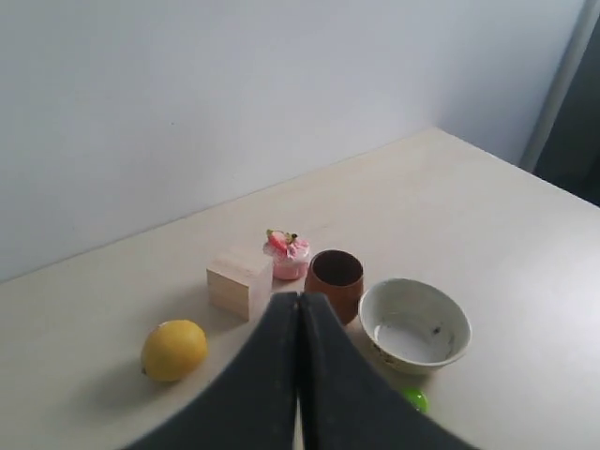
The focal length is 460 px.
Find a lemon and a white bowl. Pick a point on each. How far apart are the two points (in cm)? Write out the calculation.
Lemon: at (175, 347), depth: about 48.0 cm
White bowl: at (417, 327), depth: about 57.9 cm
Gap across the image: about 27.6 cm
Depth gap = 57.9 - 48.0 = 9.9 cm
Total distance = sqrt(gap across the image^2 + depth gap^2) = sqrt(27.6^2 + 9.9^2) = 29.3 cm
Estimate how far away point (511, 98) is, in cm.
123.3
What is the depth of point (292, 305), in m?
0.107
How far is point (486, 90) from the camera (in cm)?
113.2
